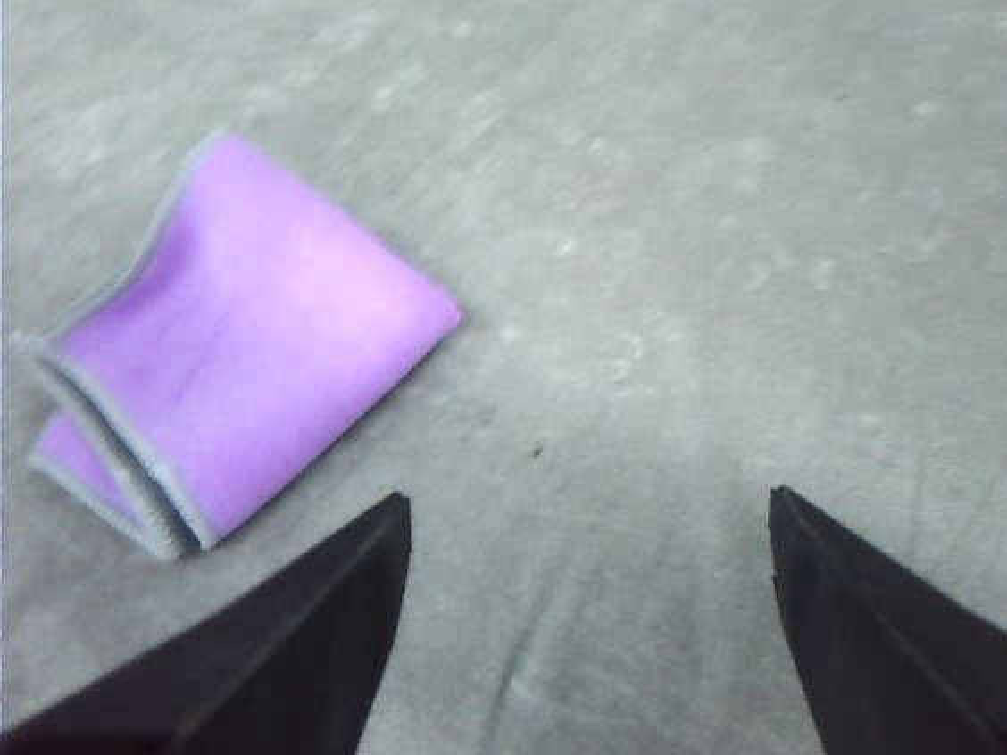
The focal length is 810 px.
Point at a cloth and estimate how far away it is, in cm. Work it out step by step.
Location: (241, 347)
Edge pixels: (76, 498), (348, 213)
Size in pixels = √((348 − 76)² + (498 − 213)²) = 394 px
Physical size ≈ 14.5 cm
Depth = focal length × physical size ÷ size in pixels = 810 × 14.5 ÷ 394 = 29.8 cm
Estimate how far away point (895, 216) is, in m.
0.353
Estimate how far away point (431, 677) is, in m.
0.246
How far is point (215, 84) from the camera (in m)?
0.445
